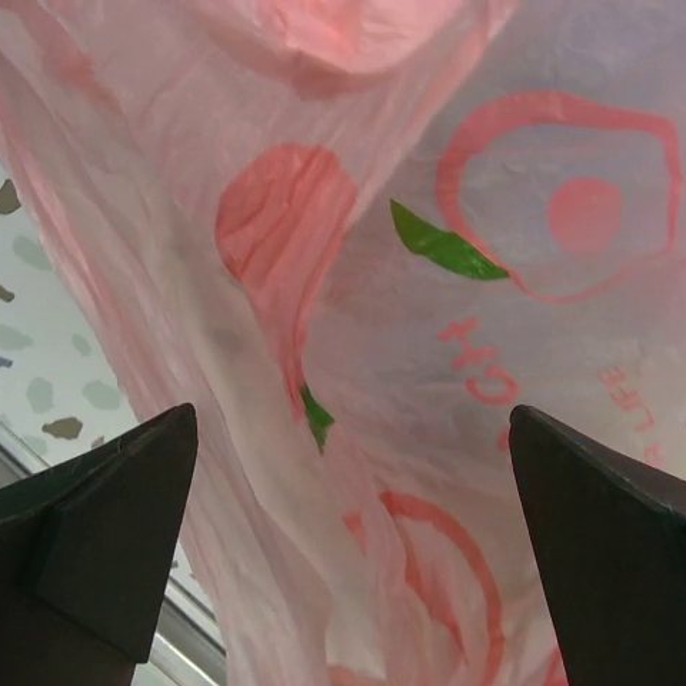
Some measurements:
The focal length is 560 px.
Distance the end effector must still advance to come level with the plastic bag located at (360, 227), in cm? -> 8.0 cm.
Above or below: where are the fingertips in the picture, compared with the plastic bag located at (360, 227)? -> Below.
